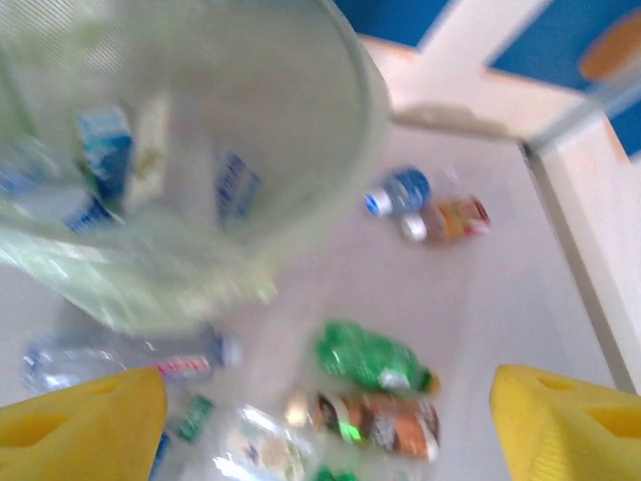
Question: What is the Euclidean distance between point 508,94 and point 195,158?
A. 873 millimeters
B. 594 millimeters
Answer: B. 594 millimeters

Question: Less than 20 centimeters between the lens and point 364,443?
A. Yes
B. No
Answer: B. No

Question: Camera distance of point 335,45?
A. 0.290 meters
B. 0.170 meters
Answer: A. 0.290 meters

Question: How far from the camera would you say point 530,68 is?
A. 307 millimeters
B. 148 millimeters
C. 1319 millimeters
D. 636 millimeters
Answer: D. 636 millimeters

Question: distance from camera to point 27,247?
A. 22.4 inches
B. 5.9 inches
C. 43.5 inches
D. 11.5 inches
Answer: B. 5.9 inches

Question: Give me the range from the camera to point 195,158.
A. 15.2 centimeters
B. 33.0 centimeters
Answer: B. 33.0 centimeters

